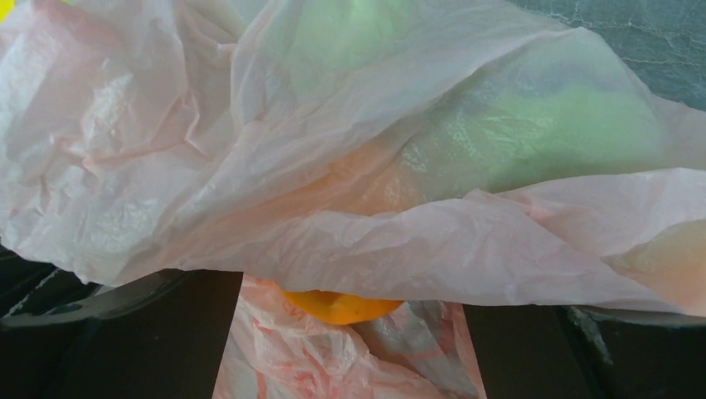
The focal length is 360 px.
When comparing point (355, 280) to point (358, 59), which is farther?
point (358, 59)

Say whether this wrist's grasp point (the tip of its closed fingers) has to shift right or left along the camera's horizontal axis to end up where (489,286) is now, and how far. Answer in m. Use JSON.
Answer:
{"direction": "right", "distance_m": 0.037}

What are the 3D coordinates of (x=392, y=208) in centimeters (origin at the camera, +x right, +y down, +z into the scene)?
(1.7, 0.3, 14.6)

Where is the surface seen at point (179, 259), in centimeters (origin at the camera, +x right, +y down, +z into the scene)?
(-5.3, 1.8, 11.0)

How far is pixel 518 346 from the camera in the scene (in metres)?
0.093

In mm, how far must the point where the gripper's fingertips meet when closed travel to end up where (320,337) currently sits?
59

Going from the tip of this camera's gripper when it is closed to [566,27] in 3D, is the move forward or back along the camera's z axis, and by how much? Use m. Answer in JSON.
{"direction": "forward", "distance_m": 0.032}

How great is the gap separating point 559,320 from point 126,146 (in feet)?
0.489

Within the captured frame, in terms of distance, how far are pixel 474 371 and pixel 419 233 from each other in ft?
0.349

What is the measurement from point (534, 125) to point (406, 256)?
94mm

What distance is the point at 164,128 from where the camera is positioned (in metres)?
0.142

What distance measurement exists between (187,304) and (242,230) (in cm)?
2.6

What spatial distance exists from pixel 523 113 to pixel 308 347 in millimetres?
147

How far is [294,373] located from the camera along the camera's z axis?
18.1 centimetres

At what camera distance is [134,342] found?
74 millimetres

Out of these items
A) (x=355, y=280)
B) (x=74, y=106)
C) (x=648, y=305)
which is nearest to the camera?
(x=648, y=305)

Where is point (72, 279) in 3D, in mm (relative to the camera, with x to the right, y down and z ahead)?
(-114, 32, 145)

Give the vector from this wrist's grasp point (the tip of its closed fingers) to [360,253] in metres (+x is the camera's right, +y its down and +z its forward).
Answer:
(0.004, -0.002, -0.048)

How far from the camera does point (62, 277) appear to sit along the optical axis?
0.464 ft

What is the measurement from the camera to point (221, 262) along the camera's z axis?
0.351 feet

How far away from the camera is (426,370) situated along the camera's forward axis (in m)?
0.178

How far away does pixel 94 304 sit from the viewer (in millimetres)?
78

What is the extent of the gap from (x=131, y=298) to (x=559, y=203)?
13.2cm

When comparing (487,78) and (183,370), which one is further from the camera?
(487,78)

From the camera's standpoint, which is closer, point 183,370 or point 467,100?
point 183,370

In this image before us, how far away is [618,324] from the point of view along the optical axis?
59 millimetres

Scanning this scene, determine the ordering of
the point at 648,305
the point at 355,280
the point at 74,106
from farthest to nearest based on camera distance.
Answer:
the point at 74,106 > the point at 355,280 > the point at 648,305
